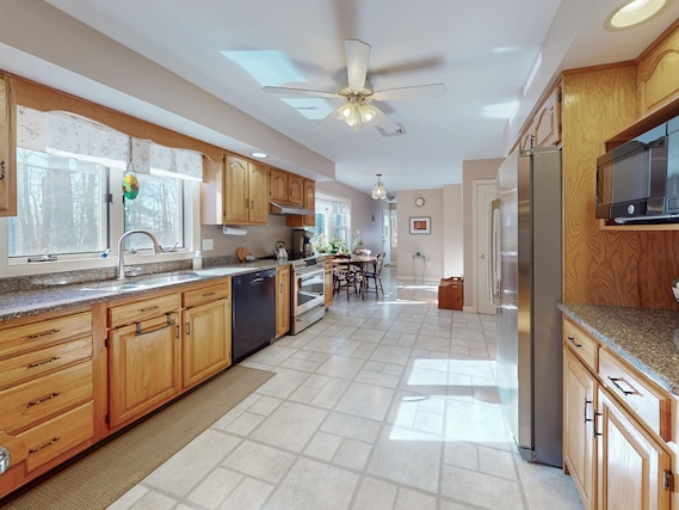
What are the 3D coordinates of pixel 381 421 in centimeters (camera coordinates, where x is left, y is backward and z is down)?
(-28, -217, 110)

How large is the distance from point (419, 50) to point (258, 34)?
1.01m

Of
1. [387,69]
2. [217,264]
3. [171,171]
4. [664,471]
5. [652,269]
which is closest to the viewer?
[664,471]

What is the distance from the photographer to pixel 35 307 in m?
1.55

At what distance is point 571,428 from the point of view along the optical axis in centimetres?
155

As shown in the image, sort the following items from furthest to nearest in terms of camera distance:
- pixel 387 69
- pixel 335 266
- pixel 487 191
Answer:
pixel 335 266 > pixel 487 191 > pixel 387 69

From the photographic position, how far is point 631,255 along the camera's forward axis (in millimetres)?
1612

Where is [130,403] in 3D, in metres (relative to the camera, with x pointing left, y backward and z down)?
(1.28, -2.03, 0.91)

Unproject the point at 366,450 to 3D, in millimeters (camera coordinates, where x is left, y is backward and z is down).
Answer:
(-158, -1870, 1117)

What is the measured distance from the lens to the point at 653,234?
62.1 inches

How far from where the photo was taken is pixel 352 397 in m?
2.48

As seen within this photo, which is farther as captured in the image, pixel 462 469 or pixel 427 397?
pixel 427 397

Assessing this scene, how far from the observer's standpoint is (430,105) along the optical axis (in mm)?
2971

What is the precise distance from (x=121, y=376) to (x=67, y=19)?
198cm

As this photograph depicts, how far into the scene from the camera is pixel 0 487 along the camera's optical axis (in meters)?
1.46

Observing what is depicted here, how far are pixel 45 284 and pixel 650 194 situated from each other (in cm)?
314

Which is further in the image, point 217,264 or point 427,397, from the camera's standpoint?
point 217,264

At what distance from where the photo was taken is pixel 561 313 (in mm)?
1679

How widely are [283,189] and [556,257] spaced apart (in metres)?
3.39

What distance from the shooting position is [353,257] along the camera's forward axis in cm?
662

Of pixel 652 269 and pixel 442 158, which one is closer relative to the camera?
pixel 652 269

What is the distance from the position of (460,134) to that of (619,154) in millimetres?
2664

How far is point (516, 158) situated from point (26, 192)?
2.96m
